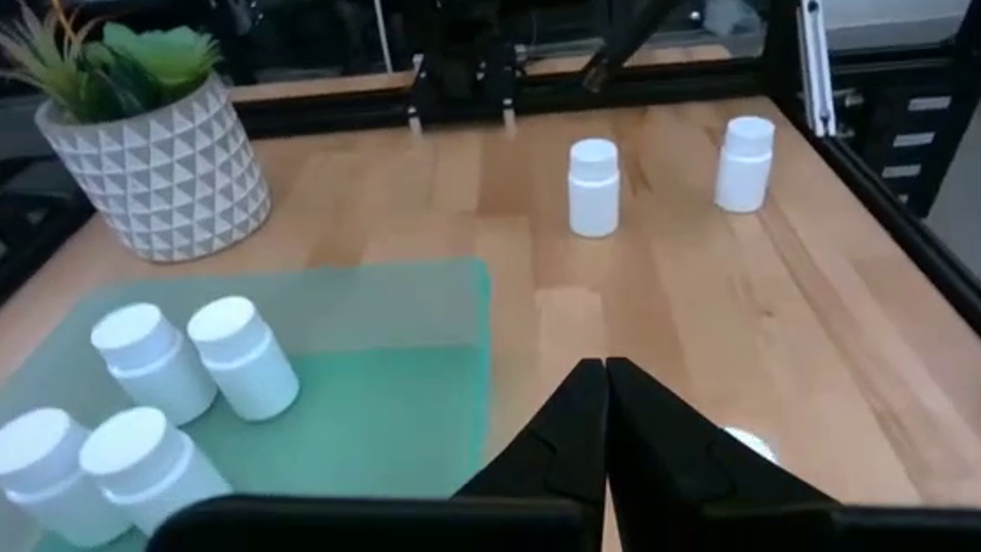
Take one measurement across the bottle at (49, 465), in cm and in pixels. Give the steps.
Actual span ≈ 7.6 cm
Opposite edges: (8, 422), (116, 537)
Span in the image = √((116 − 8)² + (537 − 422)²) = 158 px
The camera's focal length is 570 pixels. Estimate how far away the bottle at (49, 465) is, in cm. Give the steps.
Depth = focal length × actual span / span in the image = 570 × 7.6 / 158 = 27.4 cm
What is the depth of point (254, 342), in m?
0.317
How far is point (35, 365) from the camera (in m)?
0.305
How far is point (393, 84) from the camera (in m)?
0.721
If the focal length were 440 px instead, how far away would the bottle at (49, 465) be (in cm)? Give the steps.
Depth = focal length × actual span / span in the image = 440 × 7.6 / 158 = 21.2 cm
